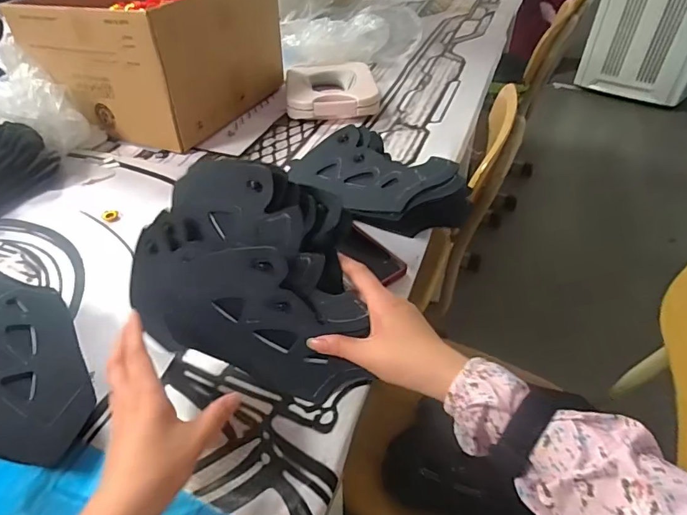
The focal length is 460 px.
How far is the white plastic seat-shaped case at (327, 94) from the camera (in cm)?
86.4
